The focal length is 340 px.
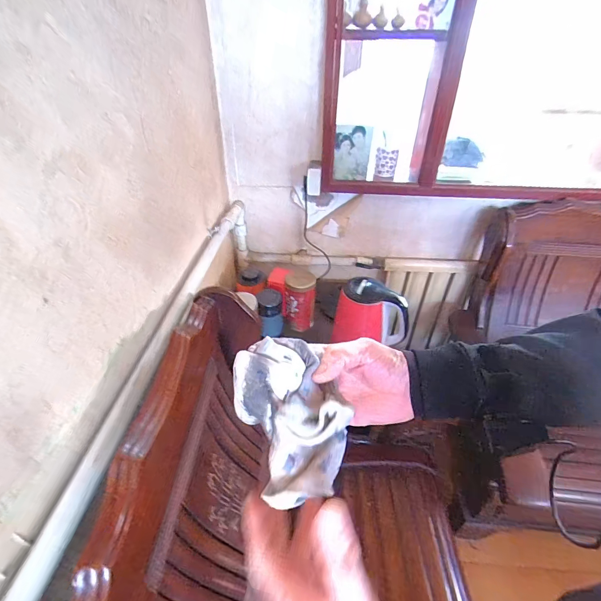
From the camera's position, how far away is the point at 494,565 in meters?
1.20

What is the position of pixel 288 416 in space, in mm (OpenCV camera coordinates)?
(-10, 97, 287)

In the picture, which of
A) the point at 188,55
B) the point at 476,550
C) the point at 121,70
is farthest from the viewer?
the point at 476,550

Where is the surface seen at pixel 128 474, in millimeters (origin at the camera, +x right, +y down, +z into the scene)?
(-207, 209, 413)

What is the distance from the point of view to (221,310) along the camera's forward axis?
2.472 ft

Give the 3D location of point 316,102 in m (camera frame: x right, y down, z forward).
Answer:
(0.050, -0.602, 1.045)

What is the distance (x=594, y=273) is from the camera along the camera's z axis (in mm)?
1238

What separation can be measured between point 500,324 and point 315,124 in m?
1.01

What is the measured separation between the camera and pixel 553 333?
37.2 cm

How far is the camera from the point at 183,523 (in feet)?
1.80

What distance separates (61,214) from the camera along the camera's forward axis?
43.8 cm

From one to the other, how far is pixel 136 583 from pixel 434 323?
1394 mm

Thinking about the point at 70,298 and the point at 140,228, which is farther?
the point at 140,228

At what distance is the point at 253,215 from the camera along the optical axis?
1.28 meters

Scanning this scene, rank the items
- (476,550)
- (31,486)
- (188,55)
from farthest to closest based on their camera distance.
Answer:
(476,550) > (188,55) > (31,486)

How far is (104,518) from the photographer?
380 mm

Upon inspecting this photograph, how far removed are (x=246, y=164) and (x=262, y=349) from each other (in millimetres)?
988

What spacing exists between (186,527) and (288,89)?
111.6cm

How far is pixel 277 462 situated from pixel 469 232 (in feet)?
4.11

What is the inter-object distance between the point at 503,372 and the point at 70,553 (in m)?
0.63

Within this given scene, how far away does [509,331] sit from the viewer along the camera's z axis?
133.4cm

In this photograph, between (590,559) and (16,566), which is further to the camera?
(590,559)

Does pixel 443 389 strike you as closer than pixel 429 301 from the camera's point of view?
Yes
